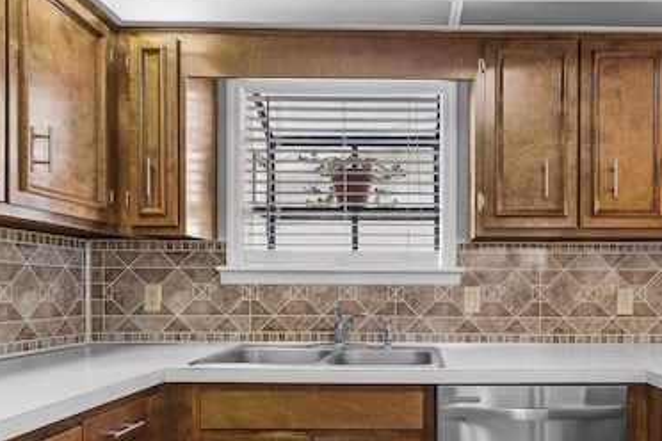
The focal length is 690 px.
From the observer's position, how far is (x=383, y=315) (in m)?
2.83

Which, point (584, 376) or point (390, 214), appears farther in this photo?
point (390, 214)

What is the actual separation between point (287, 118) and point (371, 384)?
4.29ft

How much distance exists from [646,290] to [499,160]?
90cm

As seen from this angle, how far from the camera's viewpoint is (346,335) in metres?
2.76

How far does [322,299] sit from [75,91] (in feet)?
3.85

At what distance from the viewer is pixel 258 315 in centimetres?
289

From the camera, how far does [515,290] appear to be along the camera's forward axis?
2779 mm

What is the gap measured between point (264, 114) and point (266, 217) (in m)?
0.44

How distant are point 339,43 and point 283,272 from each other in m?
0.93

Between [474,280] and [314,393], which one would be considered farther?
[474,280]

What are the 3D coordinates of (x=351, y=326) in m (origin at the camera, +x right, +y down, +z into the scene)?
(0.09, 0.43, 2.79)

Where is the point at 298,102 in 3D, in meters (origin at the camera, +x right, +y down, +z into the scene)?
(-0.13, -0.49, 3.02)

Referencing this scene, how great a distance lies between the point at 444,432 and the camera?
6.90 feet

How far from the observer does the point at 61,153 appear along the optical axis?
2.25 metres

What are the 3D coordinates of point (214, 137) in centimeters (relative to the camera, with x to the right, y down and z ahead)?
(-46, -33, 291)

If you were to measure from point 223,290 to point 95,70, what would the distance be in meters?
0.96

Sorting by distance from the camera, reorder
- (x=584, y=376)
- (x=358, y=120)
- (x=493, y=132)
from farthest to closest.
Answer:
(x=358, y=120), (x=493, y=132), (x=584, y=376)

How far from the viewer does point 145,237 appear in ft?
8.93

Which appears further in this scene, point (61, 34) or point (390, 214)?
point (390, 214)

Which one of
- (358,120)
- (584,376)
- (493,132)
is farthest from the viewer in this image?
(358,120)

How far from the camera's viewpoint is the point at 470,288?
2.80 meters

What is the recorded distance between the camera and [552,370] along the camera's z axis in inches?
80.8
